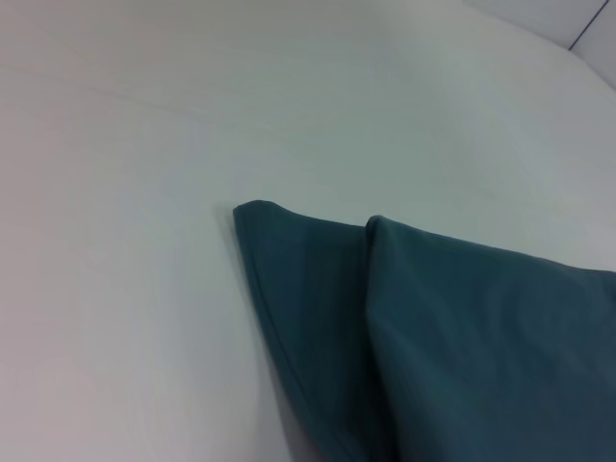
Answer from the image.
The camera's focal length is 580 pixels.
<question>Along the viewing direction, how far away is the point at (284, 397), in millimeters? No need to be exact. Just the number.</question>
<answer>254</answer>
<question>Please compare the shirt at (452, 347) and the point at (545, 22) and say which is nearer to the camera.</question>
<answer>shirt at (452, 347)</answer>
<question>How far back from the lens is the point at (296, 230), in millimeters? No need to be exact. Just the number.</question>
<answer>336</answer>
